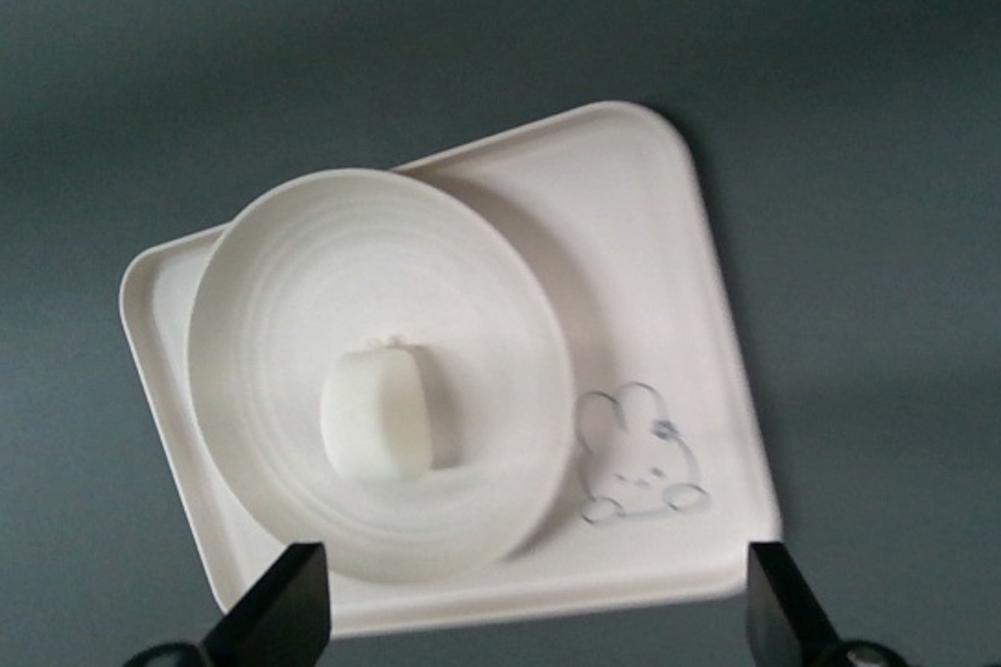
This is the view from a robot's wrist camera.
### how wide the bun is?
[A] 2.6 cm
[B] 4.9 cm
[C] 9.4 cm
[B]

### Estimate depth: the plate.
[A] 33.3 cm
[B] 7.8 cm
[C] 68.7 cm
[D] 16.2 cm
[A]

### How far into the scene is the tray, counting from the camera?
[A] 31.1 cm
[B] 106.7 cm
[C] 57.6 cm
[D] 197.8 cm
[A]

### How far is the bun from me, looking through this camera?
[A] 32.9 cm
[B] 66.1 cm
[A]

